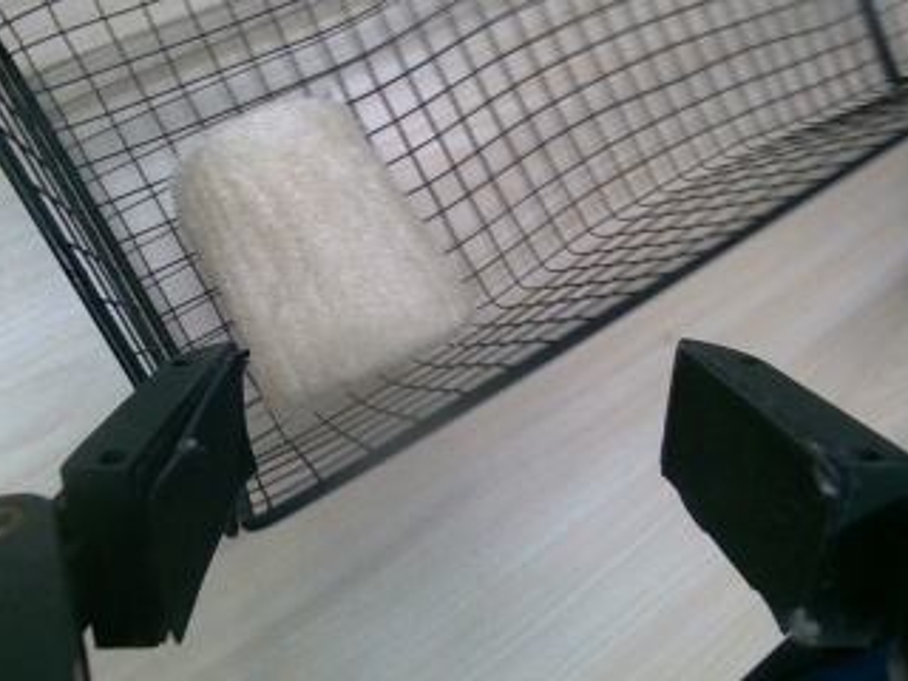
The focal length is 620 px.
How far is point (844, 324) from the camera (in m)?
0.292
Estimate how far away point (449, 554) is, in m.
0.231
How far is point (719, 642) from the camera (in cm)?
26.8
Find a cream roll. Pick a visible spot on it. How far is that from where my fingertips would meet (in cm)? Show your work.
Where the fingertips would meet: pixel (450, 381), depth ≈ 11.4 cm
Cream roll: pixel (319, 253), depth ≈ 15.3 cm
Forward = object depth - fingertip depth = 15.3 - 11.4 = 3.9 cm
Right of the fingertips ≈ -2.9 cm
Down from the fingertips ≈ -2.9 cm
Straight-line distance = sqrt(forward^2 + right^2 + down^2) = sqrt(3.9^2 + (-2.9)^2 + (-2.9)^2) = 5.7 cm
